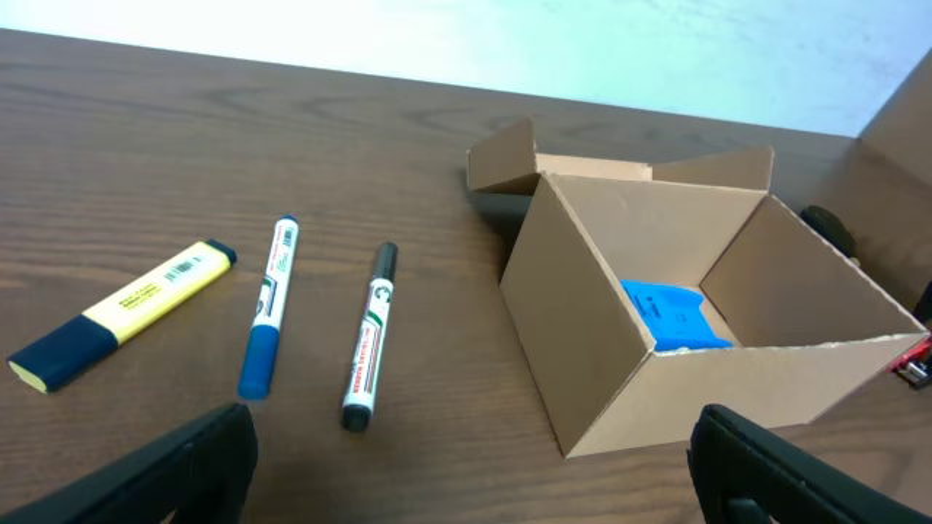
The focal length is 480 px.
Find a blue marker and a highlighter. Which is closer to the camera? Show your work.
Blue marker: pixel (273, 293), depth ≈ 27.8 cm
Highlighter: pixel (76, 347), depth ≈ 22.6 cm
Depths: 22.6 < 27.8
Closer to the camera: highlighter
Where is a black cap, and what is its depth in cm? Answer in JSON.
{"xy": [386, 259], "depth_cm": 32.3}
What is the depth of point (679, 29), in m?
0.646
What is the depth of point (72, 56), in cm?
44.6
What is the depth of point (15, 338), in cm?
23.7
